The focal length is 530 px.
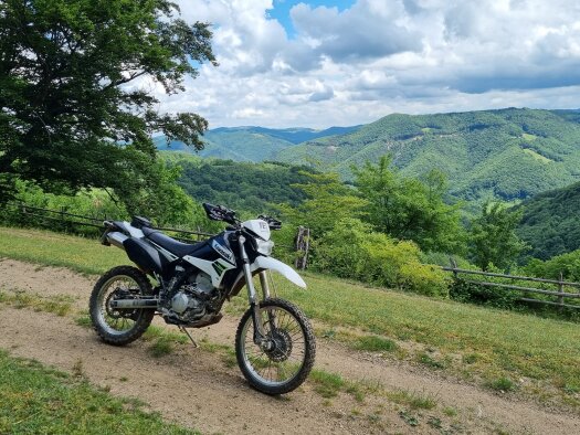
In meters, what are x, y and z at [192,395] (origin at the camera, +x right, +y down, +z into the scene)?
(-0.90, 1.64, 4.88)

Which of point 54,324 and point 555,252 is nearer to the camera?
point 54,324

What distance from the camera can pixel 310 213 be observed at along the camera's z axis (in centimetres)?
3117

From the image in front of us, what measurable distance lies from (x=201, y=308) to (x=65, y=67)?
2069cm

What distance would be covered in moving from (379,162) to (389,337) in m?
36.9

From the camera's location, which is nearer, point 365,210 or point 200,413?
point 200,413

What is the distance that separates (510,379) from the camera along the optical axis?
21.9 feet

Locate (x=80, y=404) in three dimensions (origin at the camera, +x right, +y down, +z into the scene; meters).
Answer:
(-1.72, 1.53, 4.32)

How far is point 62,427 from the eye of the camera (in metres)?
3.86

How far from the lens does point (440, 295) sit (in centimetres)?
2128

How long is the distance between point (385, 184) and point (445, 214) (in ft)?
16.9

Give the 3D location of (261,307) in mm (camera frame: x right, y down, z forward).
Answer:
(-283, 886, 5233)

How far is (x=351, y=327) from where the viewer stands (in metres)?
8.59

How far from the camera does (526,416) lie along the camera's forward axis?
18.1ft

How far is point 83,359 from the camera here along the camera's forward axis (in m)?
5.59

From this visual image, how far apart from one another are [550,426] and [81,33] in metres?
21.8

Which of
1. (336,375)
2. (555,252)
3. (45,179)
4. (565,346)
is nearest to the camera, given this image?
(336,375)

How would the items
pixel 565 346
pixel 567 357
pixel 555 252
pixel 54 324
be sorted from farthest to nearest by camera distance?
pixel 555 252 → pixel 565 346 → pixel 567 357 → pixel 54 324

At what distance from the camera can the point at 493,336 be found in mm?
9999

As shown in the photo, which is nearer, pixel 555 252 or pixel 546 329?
pixel 546 329

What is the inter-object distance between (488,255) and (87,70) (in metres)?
39.3

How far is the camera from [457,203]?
1694 inches

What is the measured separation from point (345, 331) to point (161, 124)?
67.5 feet
